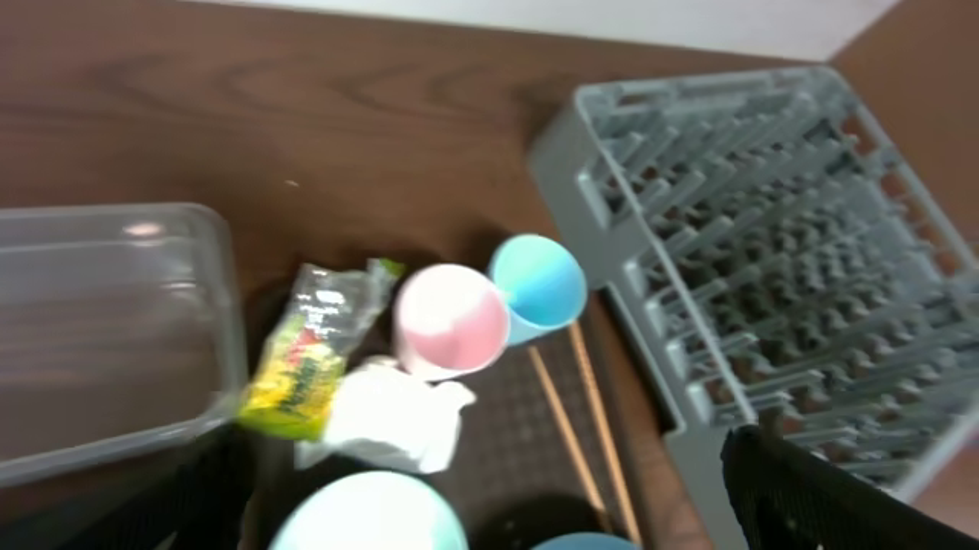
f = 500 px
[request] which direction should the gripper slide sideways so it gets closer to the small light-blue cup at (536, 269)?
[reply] Right
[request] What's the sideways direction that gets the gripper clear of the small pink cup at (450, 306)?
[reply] Right
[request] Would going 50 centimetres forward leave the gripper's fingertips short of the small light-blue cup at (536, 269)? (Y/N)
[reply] N
